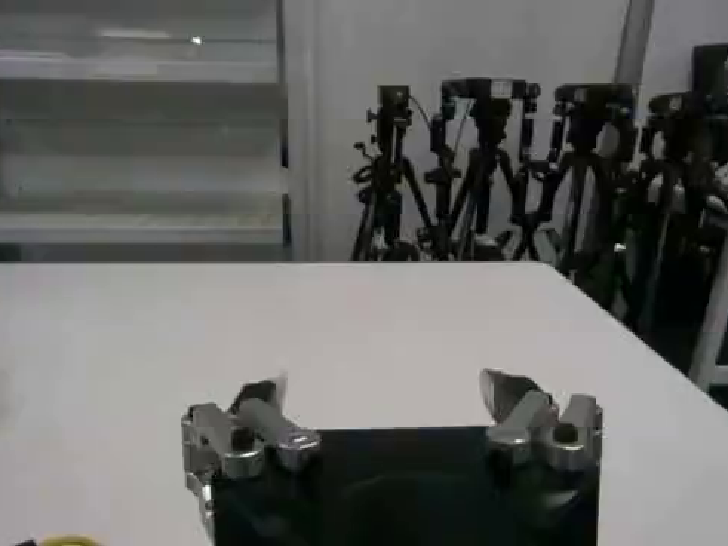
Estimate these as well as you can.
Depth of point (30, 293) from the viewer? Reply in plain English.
Approximately 640 mm.
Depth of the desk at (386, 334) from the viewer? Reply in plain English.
Approximately 545 mm.
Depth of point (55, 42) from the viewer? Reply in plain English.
Approximately 1409 mm.
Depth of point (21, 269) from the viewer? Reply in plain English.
Approximately 726 mm.
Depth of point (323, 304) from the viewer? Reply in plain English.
Approximately 620 mm.
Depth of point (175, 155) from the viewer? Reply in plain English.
Approximately 1478 mm.
